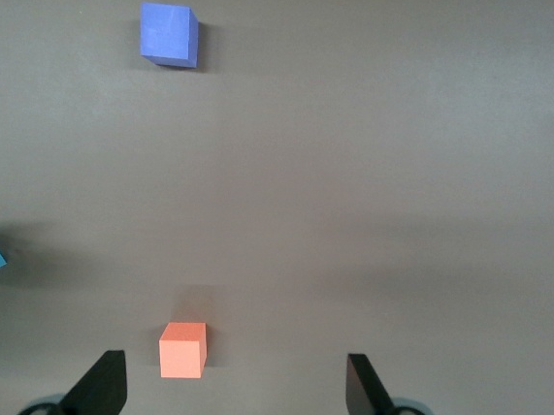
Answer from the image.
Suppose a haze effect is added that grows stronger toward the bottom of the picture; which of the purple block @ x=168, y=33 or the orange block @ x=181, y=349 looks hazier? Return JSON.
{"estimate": "the orange block"}
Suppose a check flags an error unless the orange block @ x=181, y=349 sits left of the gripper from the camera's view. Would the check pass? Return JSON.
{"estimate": "yes"}
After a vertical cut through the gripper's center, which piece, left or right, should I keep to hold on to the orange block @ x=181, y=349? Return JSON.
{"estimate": "left"}
